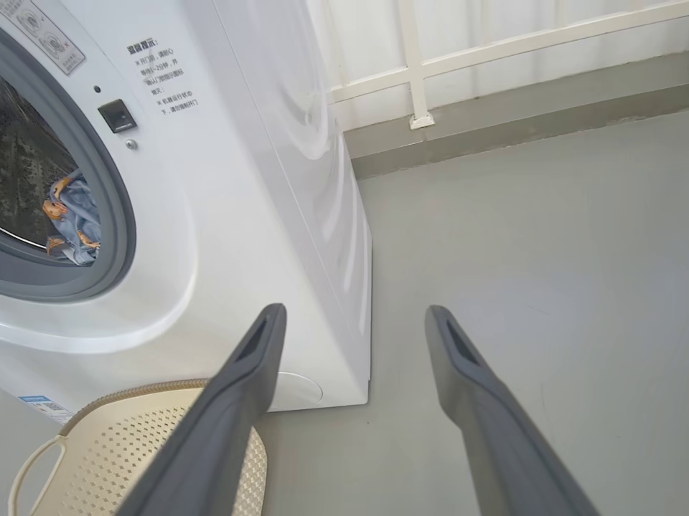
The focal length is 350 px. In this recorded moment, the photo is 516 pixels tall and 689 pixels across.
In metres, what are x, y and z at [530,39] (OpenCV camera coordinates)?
(0.476, -0.560, 0.865)

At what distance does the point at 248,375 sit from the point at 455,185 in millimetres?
849

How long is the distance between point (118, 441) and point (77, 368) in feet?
0.430

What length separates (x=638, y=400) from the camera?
0.390m

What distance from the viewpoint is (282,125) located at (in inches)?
12.79

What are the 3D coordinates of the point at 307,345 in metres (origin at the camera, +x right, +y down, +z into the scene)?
(-0.041, 0.099, 0.393)

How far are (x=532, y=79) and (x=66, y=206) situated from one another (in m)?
1.123

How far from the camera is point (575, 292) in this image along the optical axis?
1.722 feet

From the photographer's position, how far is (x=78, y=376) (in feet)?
1.571

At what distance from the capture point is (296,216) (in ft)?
1.076

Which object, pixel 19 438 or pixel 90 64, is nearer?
pixel 90 64

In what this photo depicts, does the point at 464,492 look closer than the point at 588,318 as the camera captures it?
Yes

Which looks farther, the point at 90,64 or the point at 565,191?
the point at 565,191

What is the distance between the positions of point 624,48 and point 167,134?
47.27 inches

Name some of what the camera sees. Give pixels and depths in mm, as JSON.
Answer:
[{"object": "white railing", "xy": [418, 64], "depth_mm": 889}]

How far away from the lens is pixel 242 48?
26.4 centimetres

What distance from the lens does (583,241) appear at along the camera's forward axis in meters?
0.593

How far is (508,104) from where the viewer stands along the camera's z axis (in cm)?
93.2
